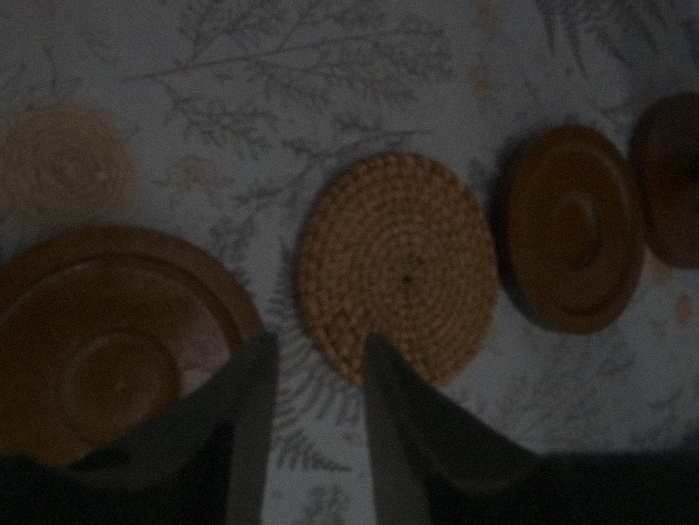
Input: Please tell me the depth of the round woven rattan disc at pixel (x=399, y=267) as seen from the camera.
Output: 263 millimeters.
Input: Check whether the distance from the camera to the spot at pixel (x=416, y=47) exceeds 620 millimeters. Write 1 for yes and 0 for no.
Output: 0
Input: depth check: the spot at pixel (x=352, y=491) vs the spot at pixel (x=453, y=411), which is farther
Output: The spot at pixel (x=352, y=491).
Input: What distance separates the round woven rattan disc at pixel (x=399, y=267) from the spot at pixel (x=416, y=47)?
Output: 103 millimeters.
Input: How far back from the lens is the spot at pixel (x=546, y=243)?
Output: 307 millimeters.
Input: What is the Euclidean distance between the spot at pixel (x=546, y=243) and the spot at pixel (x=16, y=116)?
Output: 240 millimeters.
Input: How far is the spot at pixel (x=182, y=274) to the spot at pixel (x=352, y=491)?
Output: 119 millimeters.
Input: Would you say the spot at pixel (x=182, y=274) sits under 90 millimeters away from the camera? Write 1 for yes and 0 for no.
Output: 0
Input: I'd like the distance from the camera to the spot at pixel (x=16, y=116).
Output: 194 millimeters.
